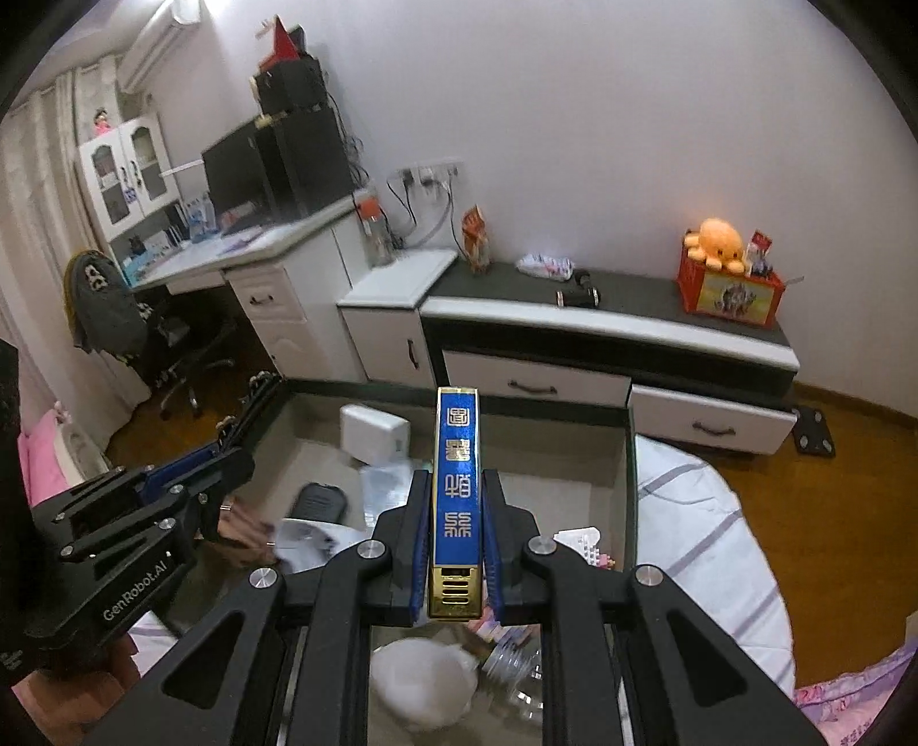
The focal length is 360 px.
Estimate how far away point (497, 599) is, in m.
0.067
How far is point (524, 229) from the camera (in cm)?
110.6
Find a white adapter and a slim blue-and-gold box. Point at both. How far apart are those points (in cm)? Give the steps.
White adapter: pixel (374, 434), depth ≈ 25.3 cm
Slim blue-and-gold box: pixel (458, 494), depth ≈ 10.3 cm
Offset across the image ≈ 5.8 cm
Depth offset = 25.3 − 10.3 = 15.0 cm
Straight-line distance = √(offset across the image² + depth offset²) = √(5.8² + 15.0²) = 16.1 cm
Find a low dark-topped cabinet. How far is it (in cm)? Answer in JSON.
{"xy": [631, 299], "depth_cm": 93.5}
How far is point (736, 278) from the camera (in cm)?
71.1
